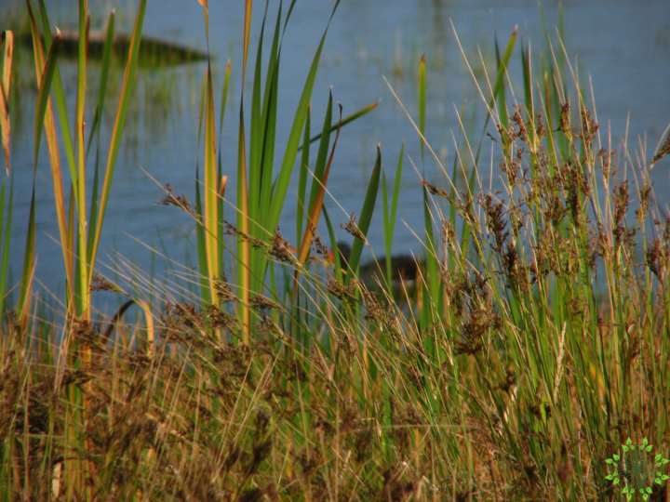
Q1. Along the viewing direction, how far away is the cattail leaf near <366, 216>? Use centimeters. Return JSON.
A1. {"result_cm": 229.5}

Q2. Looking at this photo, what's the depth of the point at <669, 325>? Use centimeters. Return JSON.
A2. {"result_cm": 199.5}

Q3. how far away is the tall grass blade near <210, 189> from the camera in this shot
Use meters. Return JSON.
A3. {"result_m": 2.257}

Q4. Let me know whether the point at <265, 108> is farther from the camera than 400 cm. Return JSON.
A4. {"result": false}

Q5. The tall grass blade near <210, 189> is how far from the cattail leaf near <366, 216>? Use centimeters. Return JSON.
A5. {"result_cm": 41.8}

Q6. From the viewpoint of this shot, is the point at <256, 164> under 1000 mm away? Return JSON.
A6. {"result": false}

